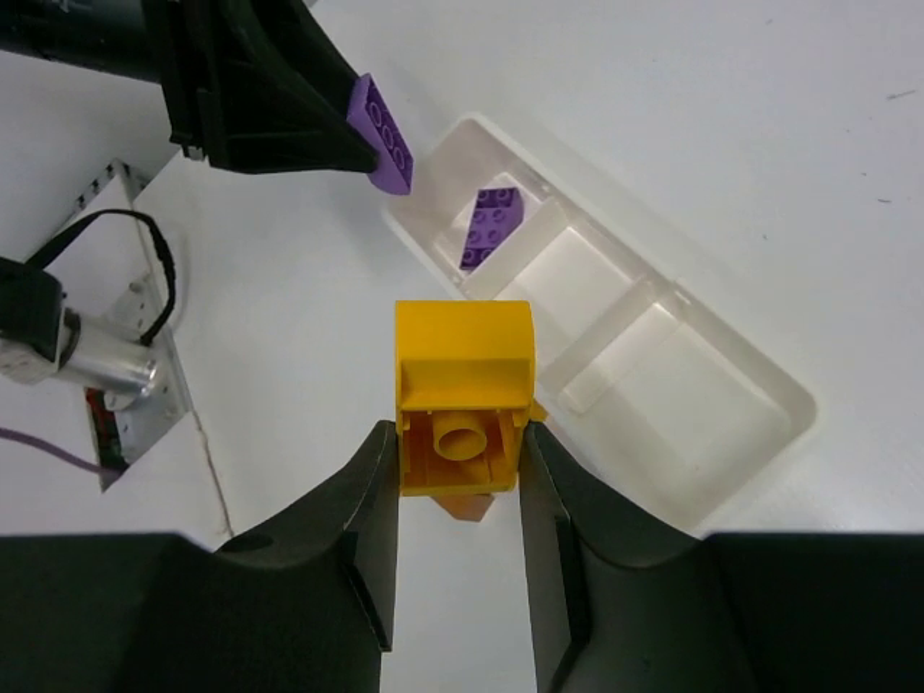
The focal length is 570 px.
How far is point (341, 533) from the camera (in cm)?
7.9
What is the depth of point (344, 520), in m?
0.084
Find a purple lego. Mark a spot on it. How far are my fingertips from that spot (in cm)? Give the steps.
Where the fingertips would meet: pixel (461, 436), depth ≈ 14.9 cm
Purple lego: pixel (367, 114), depth ≈ 30.2 cm
Forward = object depth - fingertip depth = 30.2 - 14.9 = 15.3 cm
Right of the fingertips ≈ -5.3 cm
Down from the fingertips ≈ -14.9 cm
Distance = √(forward² + right² + down²) = √(15.3² + (-5.3)² + (-14.9)²) = 22.0 cm
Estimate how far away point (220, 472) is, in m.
0.485
